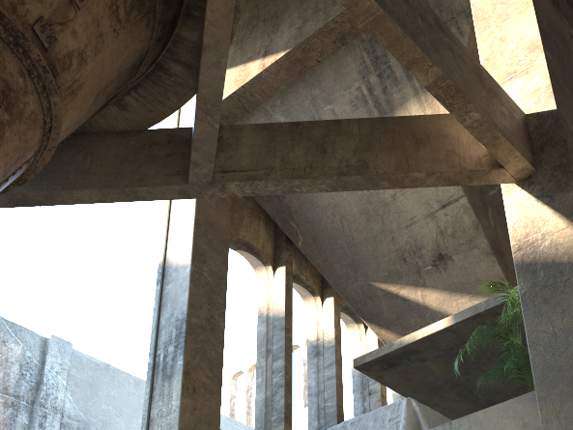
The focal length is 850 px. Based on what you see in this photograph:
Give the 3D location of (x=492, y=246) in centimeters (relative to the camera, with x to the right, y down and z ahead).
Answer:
(239, 36, 978)

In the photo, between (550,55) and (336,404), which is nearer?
(550,55)

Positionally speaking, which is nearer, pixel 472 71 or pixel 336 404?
pixel 472 71

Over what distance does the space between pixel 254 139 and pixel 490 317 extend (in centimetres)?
372

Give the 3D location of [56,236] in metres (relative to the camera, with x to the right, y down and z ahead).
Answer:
(-7.04, 0.70, 26.82)

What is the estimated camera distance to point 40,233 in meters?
26.5

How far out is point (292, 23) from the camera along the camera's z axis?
10967 millimetres

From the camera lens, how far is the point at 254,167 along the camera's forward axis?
7.12 metres

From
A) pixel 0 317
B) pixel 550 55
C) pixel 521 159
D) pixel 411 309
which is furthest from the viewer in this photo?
pixel 0 317

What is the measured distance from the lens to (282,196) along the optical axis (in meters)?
11.3

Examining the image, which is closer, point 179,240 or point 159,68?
point 159,68

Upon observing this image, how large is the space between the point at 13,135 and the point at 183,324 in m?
4.70

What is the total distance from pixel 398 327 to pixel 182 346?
282cm

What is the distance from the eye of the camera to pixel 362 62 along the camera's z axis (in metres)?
10.5

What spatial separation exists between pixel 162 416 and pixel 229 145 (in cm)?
325

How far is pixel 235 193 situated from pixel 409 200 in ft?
12.1

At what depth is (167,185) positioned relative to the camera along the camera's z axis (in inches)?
279

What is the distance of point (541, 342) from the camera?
602cm

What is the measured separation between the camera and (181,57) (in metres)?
6.92

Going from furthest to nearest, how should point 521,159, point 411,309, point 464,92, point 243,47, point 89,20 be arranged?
point 243,47
point 411,309
point 521,159
point 464,92
point 89,20

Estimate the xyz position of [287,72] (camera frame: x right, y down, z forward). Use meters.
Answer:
(0.02, -1.74, 10.97)

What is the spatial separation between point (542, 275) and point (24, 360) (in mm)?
47295

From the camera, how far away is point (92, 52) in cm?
556
